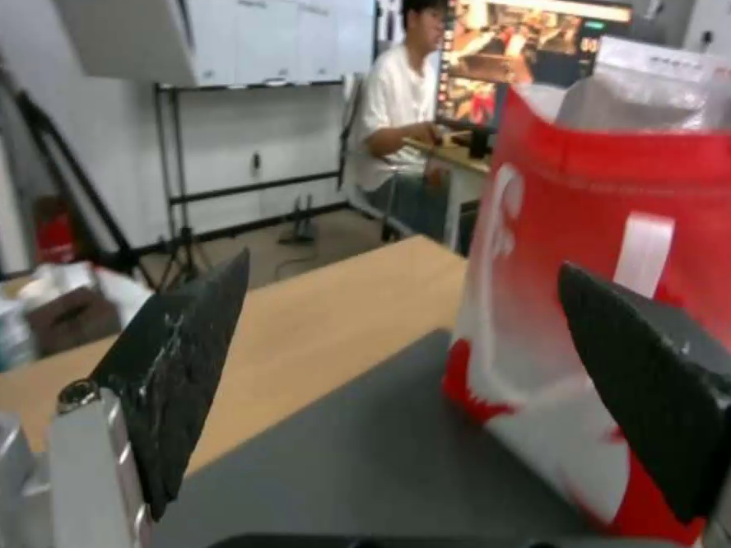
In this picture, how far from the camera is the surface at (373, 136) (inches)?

I'd estimate 79.1in.

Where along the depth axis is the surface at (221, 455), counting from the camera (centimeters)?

About 42.1cm from the camera.

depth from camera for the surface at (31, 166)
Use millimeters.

2220mm.

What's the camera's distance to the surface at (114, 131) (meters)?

I'd say 2.464m.

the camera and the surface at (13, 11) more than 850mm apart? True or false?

true

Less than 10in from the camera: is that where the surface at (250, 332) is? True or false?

false

